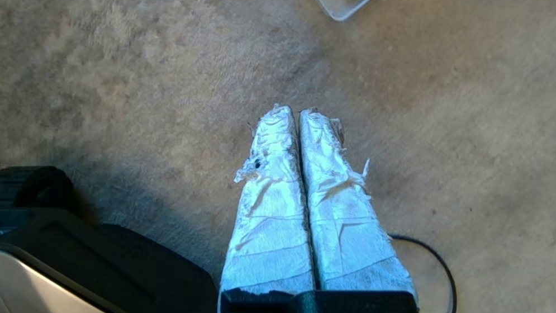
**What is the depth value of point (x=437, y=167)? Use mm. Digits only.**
519

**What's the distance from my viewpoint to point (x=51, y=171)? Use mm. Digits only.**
468

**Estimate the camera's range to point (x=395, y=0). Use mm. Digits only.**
459

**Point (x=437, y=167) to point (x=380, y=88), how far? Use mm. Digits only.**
143

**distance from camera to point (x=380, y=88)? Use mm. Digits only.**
487

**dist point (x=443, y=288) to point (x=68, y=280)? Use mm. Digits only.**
523

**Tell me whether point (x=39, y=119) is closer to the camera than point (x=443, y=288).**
yes

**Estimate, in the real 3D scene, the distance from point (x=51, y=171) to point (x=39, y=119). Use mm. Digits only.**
88

